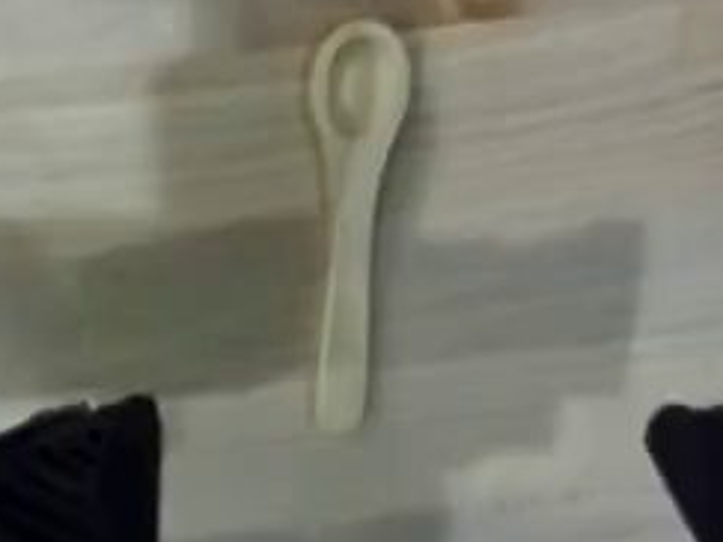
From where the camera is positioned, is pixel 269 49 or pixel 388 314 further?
pixel 388 314

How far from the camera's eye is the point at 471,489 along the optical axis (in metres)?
0.33

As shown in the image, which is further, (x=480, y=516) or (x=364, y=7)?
(x=480, y=516)

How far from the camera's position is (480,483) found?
0.33 meters

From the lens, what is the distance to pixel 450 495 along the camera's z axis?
0.33 metres

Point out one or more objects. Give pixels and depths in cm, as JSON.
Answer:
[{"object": "spoon", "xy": [352, 212], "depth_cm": 30.1}]

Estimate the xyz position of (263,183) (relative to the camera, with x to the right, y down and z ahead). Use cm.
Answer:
(-2.7, -2.4, 29.4)

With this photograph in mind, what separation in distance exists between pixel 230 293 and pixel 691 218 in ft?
0.42

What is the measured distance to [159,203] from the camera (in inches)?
11.37

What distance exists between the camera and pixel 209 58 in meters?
0.28

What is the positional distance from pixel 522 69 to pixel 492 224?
0.136 ft

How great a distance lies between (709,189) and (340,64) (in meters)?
0.11

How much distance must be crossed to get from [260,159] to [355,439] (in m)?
0.09

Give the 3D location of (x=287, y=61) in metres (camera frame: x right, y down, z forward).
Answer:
(-0.020, -0.054, 0.288)

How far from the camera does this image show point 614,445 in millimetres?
336

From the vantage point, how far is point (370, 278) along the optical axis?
0.31 m

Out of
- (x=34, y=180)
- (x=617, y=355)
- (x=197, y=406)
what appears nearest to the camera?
(x=34, y=180)

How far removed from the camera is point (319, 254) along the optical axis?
30.2 cm
